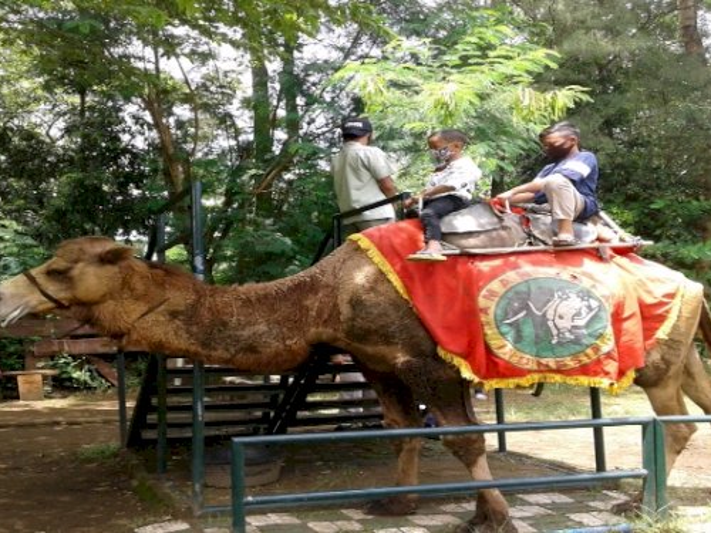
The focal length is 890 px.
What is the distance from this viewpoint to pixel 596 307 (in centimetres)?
597

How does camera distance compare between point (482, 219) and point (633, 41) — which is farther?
point (633, 41)

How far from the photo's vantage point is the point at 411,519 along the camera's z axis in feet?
20.8

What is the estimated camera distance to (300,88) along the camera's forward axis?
15.3 metres

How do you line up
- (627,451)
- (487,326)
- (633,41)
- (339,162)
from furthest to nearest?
(633,41), (627,451), (339,162), (487,326)

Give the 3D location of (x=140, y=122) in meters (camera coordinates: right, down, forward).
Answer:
(-4.40, -2.93, 18.13)

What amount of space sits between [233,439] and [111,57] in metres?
8.96

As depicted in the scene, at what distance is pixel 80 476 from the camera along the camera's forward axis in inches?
334

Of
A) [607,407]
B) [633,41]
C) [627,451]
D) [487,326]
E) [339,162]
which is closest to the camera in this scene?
[487,326]

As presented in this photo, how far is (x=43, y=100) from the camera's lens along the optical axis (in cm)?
1920

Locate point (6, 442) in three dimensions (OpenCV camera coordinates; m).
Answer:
(-4.22, 2.13, 10.70)

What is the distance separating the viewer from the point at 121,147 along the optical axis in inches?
707

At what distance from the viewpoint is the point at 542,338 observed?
5843 mm

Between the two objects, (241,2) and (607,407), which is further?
(607,407)

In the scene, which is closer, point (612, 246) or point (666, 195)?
point (612, 246)

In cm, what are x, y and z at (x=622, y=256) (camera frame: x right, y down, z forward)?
(198, -7, 665)

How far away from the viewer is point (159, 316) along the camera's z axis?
18.6ft

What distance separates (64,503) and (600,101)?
46.1 ft

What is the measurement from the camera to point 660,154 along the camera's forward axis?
61.9ft

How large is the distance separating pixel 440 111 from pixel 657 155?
9.80m

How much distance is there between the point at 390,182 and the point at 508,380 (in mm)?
2203

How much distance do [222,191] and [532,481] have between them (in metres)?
11.3

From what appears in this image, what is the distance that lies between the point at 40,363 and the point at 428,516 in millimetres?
11793
